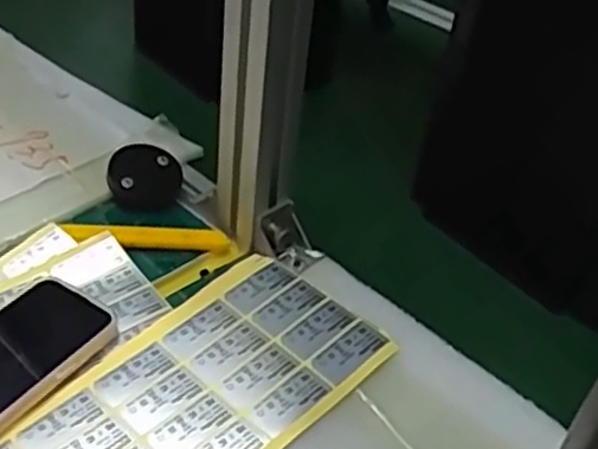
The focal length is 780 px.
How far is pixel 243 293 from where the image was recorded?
0.536 m

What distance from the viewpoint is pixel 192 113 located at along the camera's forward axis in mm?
915

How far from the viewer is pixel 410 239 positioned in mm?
678

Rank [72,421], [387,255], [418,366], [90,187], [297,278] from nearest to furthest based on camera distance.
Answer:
1. [72,421]
2. [418,366]
3. [297,278]
4. [90,187]
5. [387,255]

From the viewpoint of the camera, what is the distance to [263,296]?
53.5 centimetres

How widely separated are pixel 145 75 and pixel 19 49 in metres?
0.141

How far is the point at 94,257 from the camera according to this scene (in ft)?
1.816

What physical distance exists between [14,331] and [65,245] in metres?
0.094

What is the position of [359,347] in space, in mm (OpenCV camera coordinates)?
(38, 79, 508)

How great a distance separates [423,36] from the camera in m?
0.697

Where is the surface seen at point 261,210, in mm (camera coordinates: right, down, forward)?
(-28, -10, 572)

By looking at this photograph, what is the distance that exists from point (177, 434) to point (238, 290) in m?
0.120

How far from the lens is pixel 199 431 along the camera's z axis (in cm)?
45.2

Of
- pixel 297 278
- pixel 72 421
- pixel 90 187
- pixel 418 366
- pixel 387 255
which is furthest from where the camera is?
pixel 387 255

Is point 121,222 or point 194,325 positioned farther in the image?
point 121,222

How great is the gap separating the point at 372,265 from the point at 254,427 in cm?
26.0

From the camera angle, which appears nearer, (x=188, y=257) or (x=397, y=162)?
(x=188, y=257)

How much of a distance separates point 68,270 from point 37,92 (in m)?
0.261

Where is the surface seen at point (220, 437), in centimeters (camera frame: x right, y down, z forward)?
(-4.5, 12.4, 44.9)

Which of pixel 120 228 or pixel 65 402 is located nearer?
pixel 65 402

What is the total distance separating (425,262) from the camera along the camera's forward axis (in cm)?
66.6

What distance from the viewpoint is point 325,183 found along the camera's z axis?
71.9cm

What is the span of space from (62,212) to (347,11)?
1.209 feet
